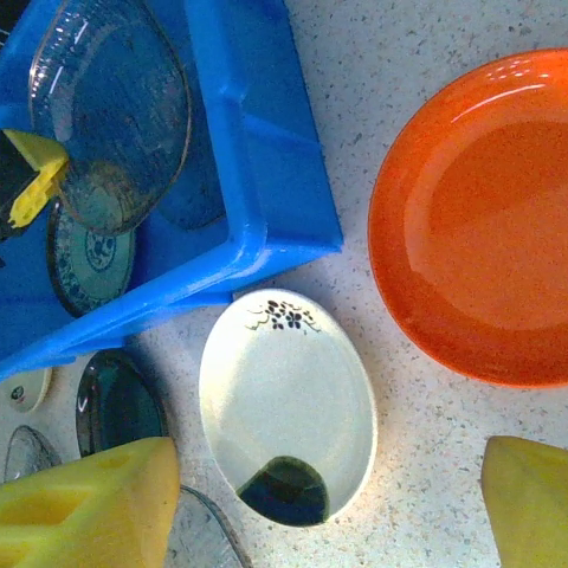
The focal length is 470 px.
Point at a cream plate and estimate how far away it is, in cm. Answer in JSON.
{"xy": [288, 405], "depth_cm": 31.4}
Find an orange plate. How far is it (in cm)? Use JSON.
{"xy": [535, 219], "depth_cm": 21.6}
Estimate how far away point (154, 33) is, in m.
0.280
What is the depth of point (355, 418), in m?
0.276
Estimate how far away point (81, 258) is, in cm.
45.4
